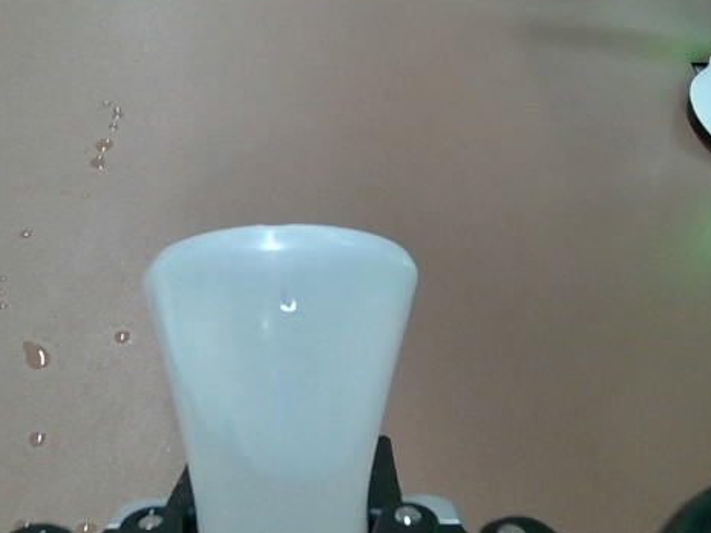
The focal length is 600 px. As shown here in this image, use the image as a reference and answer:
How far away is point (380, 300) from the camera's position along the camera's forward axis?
143 mm

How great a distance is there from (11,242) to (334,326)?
0.324 m

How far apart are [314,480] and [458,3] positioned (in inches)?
22.70

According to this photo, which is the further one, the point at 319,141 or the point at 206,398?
the point at 319,141

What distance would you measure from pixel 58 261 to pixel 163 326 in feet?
0.902

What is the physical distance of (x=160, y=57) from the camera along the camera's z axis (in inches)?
18.80

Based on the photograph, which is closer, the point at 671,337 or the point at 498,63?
the point at 671,337

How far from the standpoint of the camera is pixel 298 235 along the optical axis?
14.5cm

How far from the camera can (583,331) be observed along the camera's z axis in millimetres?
421

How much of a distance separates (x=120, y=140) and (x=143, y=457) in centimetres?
23.1

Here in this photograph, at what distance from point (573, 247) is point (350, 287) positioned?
0.361 m

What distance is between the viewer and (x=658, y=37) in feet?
2.051

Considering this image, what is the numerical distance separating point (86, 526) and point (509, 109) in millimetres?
446

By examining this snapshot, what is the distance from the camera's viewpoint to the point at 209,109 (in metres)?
0.460

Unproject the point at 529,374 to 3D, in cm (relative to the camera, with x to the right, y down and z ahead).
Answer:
(11.4, 7.1, 39.5)

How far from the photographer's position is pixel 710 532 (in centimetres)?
36.1

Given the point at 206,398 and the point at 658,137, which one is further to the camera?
the point at 658,137

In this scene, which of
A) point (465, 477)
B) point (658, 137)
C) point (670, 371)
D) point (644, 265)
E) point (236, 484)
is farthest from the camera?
point (658, 137)

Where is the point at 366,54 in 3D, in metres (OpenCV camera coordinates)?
(0.010, -0.191, 0.527)

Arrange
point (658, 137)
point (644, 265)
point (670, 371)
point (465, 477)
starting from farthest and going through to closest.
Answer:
point (658, 137) → point (644, 265) → point (670, 371) → point (465, 477)

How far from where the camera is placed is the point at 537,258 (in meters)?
0.446

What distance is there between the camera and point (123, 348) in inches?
13.84

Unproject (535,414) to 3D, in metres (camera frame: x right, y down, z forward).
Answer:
(0.114, 0.093, 0.382)
